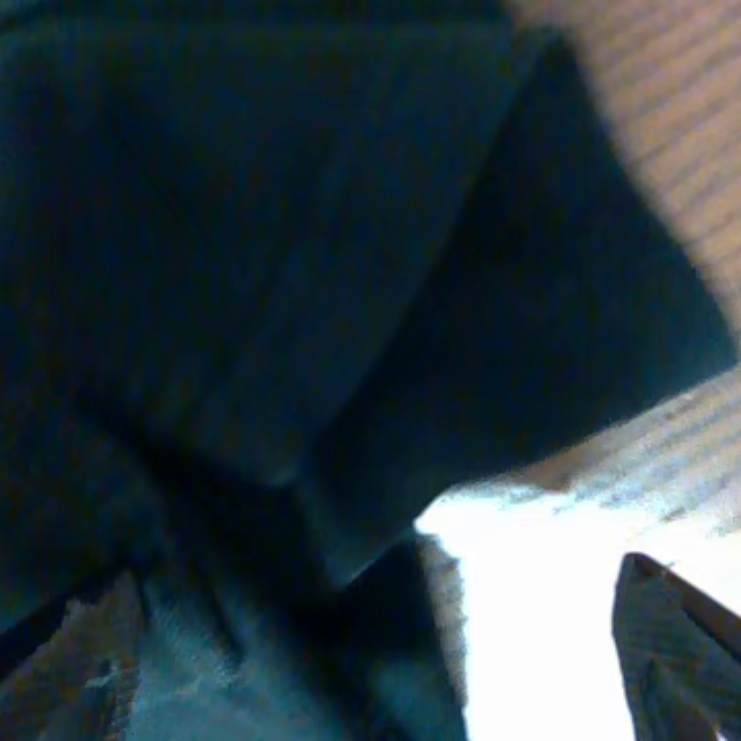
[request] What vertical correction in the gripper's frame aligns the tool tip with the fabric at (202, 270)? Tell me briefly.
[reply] Move 40 mm up.
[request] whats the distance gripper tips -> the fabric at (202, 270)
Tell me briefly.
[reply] It measures 59 mm.
